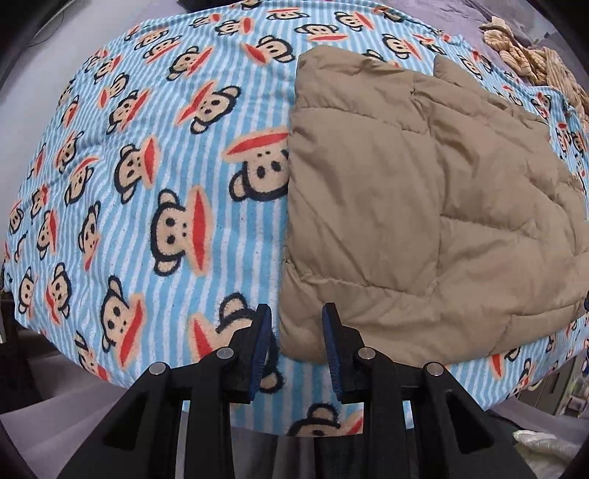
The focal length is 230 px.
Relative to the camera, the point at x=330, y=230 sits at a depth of 13.8 cm.
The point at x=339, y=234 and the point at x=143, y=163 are 22.7 cm apart.
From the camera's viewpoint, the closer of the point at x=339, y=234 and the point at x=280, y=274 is the point at x=339, y=234.
